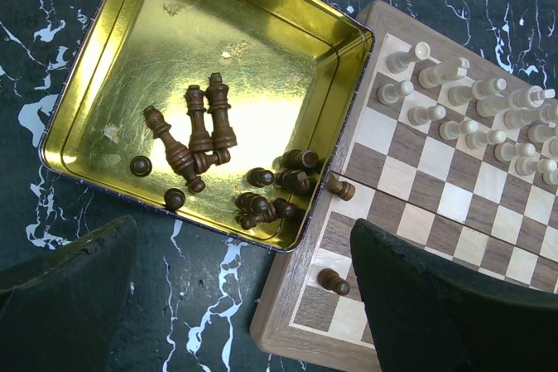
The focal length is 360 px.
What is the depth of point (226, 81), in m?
0.271
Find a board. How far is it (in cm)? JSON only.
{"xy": [499, 221], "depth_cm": 31.4}
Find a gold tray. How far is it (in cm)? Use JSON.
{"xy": [178, 31], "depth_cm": 26.1}
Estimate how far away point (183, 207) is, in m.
0.265
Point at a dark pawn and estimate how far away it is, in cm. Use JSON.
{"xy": [334, 283], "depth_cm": 26.2}
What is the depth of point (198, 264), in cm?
27.5
